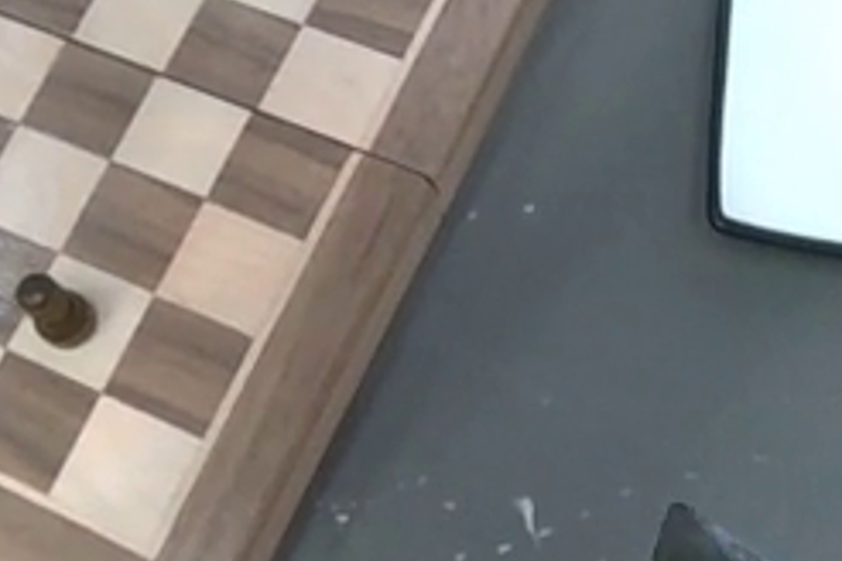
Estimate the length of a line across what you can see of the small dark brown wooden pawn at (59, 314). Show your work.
True span ~ 2.2 cm
Edges: (24, 279), (85, 340)
Apparent span = sqrt((85 - 24)**2 + (340 - 279)**2) = 86 px
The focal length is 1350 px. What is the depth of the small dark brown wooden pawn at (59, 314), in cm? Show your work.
Distance from the camera = focal length * true span / apparent span = 1350 * 2.2 / 86 = 34.5 cm
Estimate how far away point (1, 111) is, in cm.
38.1
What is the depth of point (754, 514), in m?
0.345
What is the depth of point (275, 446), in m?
0.341
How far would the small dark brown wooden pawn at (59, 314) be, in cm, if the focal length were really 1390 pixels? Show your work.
Distance from the camera = focal length * true span / apparent span = 1390 * 2.2 / 86 = 35.6 cm
